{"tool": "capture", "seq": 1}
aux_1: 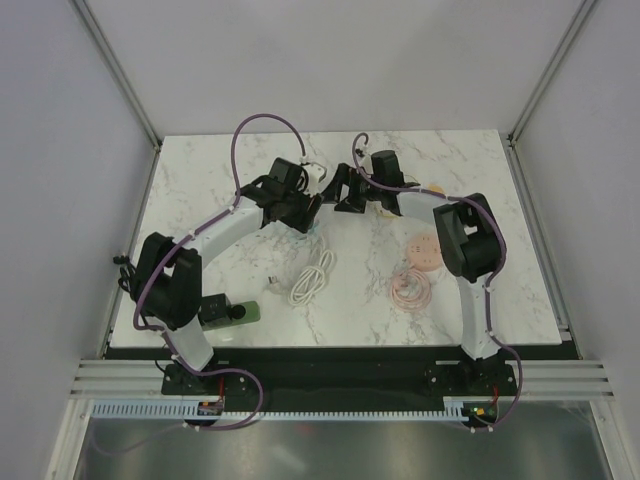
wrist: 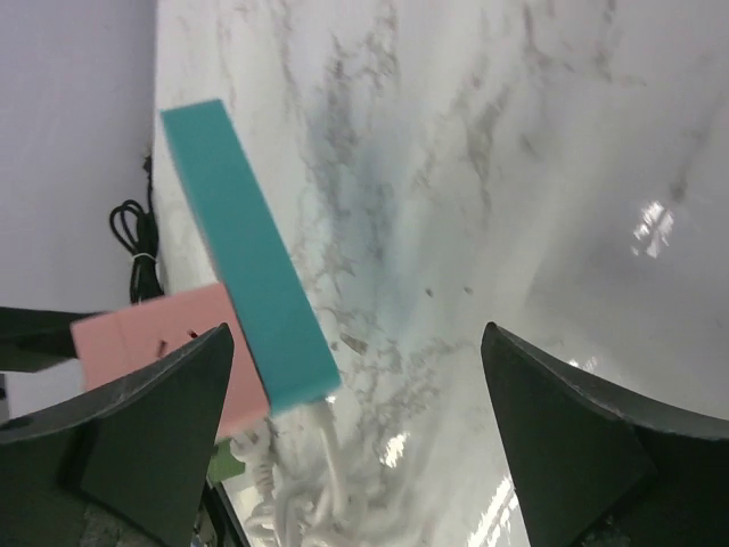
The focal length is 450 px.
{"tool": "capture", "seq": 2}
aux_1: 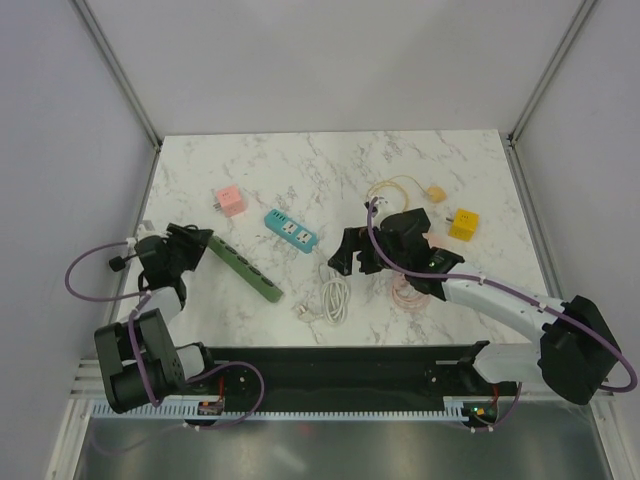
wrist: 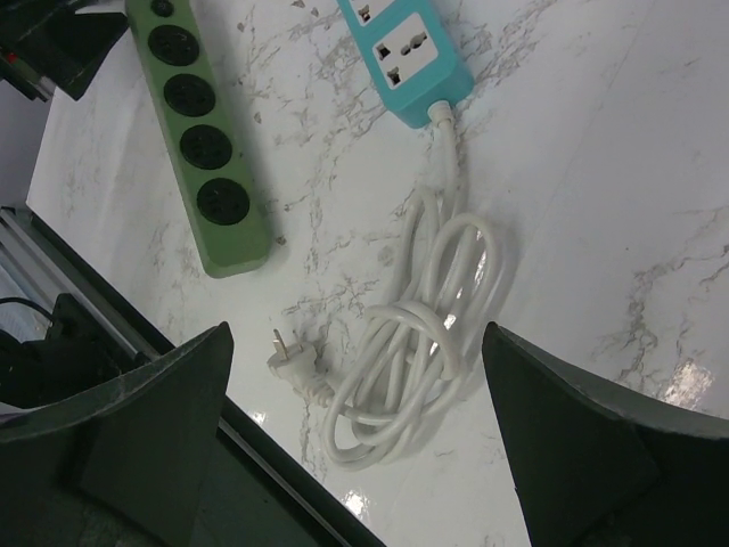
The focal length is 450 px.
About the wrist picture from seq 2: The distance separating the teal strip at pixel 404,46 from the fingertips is 7.5 in.
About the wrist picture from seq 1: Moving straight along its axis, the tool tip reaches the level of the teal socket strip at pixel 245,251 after 2.2 in.
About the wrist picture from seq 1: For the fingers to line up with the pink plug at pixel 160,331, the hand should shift 3.1 in to the left.
